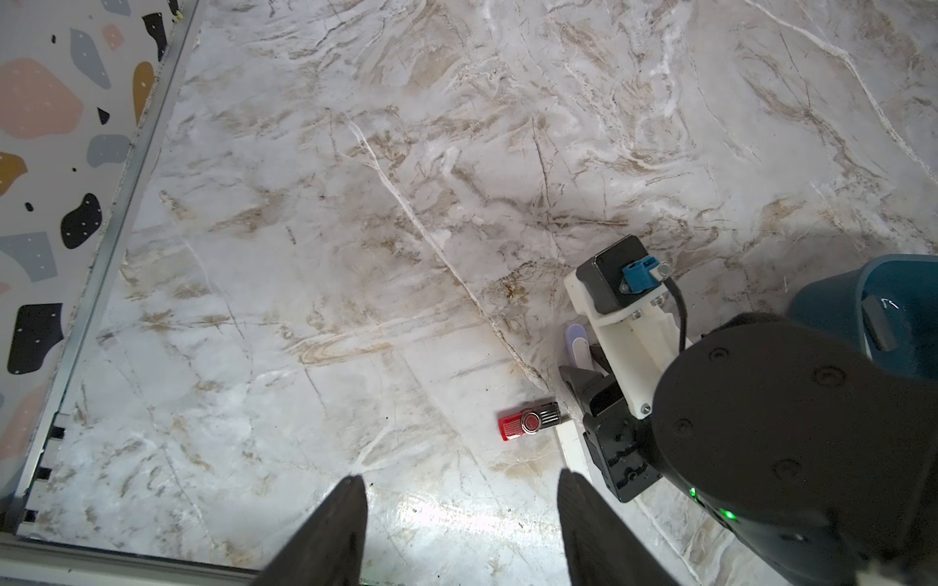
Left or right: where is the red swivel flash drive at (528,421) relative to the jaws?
Right.
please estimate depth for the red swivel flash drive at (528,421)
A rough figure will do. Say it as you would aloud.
Eleven inches.
